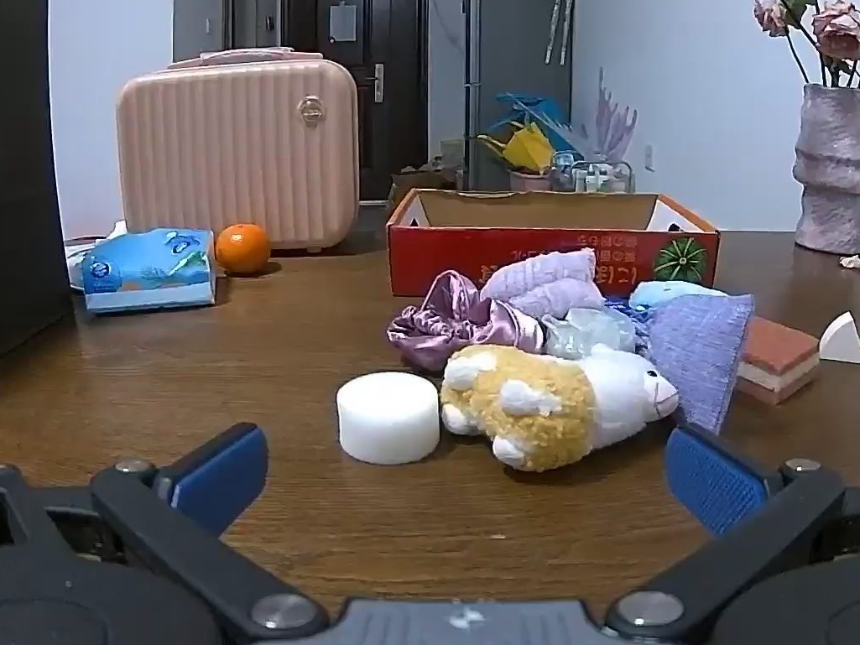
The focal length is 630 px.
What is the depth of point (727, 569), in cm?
6.6
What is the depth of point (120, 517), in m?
0.075
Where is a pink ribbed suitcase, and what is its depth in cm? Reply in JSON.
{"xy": [237, 148], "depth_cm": 71.6}
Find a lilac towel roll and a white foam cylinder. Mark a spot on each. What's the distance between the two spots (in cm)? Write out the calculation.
Lilac towel roll: pixel (548, 278), depth ~ 45.4 cm
White foam cylinder: pixel (388, 418), depth ~ 34.1 cm
Gap in the image plane ~ 12.8 cm
Depth gap = 45.4 - 34.1 = 11.3 cm
Total distance = sqrt(gap in the image plane**2 + depth gap**2) = sqrt(12.8**2 + 11.3**2) = 17.1 cm
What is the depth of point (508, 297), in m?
0.471
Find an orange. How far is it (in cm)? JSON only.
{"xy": [241, 249], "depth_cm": 67.5}
